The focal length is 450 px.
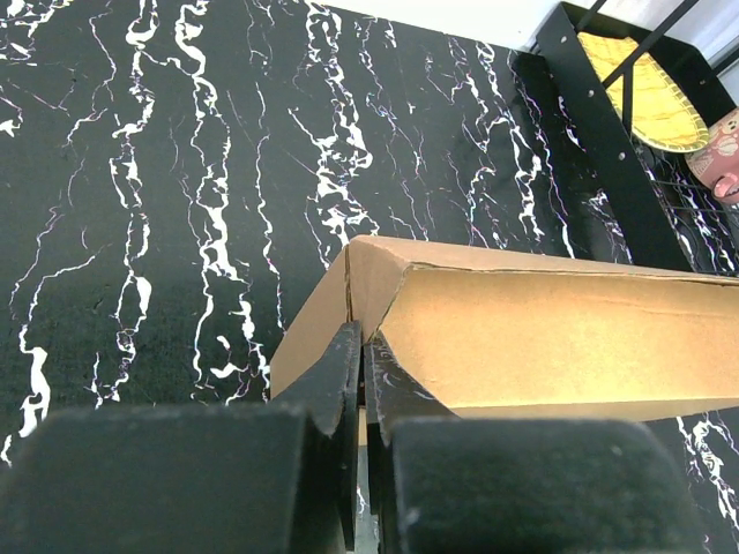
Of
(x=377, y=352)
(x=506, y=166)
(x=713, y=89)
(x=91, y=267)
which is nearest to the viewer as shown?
(x=377, y=352)

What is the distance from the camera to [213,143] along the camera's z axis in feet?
1.227

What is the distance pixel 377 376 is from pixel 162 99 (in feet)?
1.207

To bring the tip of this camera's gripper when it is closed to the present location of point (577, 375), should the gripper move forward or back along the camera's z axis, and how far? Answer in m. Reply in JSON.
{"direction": "forward", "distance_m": 0.034}

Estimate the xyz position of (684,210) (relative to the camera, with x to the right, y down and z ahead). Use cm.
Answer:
(41.0, -9.2, 58.3)

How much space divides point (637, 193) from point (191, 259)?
0.438 meters

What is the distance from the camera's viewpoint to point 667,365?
204mm

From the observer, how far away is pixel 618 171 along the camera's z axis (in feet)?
1.600

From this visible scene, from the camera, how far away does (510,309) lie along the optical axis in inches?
7.22

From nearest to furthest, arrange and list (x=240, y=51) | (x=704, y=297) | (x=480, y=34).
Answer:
(x=704, y=297)
(x=240, y=51)
(x=480, y=34)

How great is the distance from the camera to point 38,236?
0.299 m

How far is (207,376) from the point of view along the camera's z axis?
0.993 ft

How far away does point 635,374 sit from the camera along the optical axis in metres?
0.195

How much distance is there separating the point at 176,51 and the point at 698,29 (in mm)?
734

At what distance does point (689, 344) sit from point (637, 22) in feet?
2.036

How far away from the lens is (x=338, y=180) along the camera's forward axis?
0.405m

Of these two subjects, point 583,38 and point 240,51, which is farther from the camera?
point 583,38

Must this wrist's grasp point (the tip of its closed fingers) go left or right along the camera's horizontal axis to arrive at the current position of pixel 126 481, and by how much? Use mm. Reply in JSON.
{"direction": "left", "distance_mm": 16}

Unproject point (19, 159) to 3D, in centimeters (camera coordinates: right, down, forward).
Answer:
(-24.8, -8.6, 31.4)

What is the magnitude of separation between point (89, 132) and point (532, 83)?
0.502 meters

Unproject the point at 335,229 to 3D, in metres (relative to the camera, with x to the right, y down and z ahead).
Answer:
(-0.030, -0.044, 0.383)

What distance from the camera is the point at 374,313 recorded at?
0.129 meters

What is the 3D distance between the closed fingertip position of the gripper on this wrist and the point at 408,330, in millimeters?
21

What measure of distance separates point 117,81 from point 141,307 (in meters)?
0.198

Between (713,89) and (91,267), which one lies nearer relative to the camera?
(91,267)

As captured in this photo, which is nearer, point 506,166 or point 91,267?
point 91,267

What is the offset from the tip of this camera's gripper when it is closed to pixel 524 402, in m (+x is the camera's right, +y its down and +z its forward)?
(0.060, 0.027, 0.021)
